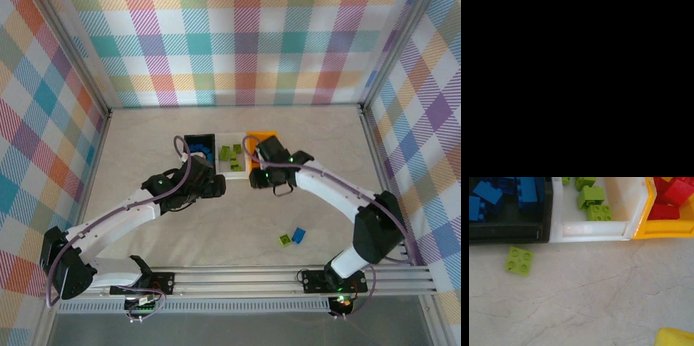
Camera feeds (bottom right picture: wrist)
in gripper-cam coordinates, is the black bin at column 495, row 233 an up move or a down move?
up
Estimate how far the black bin at column 495, row 233 sits to the left or right of the gripper tips. No need to be exact.
left 8 cm
Teleop check — nudging the hand 10 cm forward, would it still be short of the black bin at column 495, row 233? (yes/no)
yes
